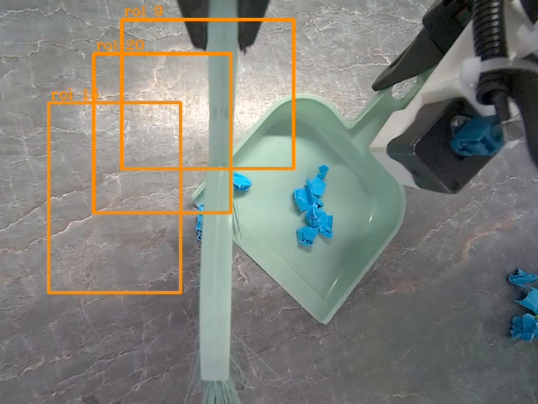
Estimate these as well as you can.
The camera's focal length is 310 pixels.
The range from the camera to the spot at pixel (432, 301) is 30.8 cm.
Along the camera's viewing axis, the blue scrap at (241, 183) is 25.5 cm out.
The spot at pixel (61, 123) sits 21.7 cm from the camera.
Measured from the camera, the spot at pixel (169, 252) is 23.1 cm away.
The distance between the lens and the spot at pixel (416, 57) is 21.4 cm.
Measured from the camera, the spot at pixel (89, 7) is 23.8 cm away.
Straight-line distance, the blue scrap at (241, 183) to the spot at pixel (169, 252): 7.8 cm.
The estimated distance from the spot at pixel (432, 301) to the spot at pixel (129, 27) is 35.1 cm.
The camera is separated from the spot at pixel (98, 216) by 21.7 cm.
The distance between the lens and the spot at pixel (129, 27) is 24.7 cm.
